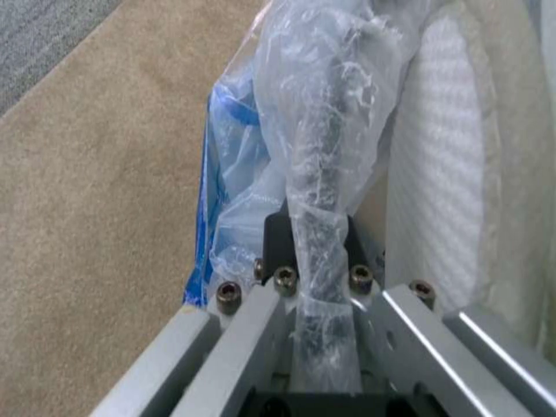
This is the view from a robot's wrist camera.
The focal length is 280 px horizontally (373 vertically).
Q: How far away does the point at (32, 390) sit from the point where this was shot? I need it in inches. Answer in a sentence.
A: The camera sees the point at (32, 390) at a depth of 11.6 in.
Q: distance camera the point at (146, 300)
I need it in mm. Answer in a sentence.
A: The distance from the camera to the point at (146, 300) is 347 mm.
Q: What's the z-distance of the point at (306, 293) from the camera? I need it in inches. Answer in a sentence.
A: The z-distance from the camera to the point at (306, 293) is 3.8 in.
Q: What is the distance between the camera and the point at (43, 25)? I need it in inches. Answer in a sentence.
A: Seen from the camera, the point at (43, 25) lies at a depth of 20.4 in.
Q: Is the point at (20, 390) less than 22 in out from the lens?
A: Yes
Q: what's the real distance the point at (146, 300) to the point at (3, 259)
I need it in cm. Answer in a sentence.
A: Taking depth into account, the point at (146, 300) and the point at (3, 259) are 17.9 cm apart.
